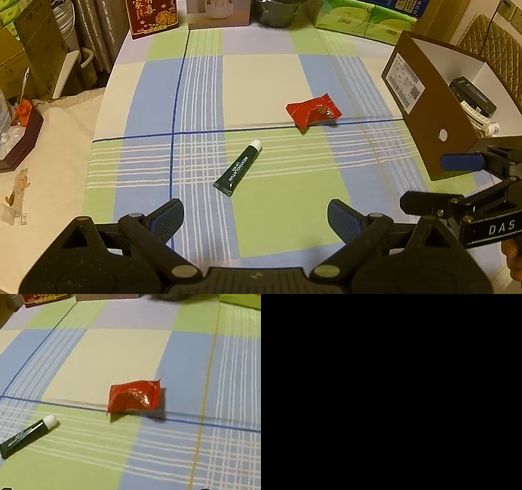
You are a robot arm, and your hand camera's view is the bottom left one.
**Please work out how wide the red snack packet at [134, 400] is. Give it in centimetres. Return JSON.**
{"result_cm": 3.3}

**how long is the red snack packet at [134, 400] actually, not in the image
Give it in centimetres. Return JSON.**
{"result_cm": 6.0}

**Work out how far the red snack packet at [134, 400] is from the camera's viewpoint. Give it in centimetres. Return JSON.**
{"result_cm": 30.8}

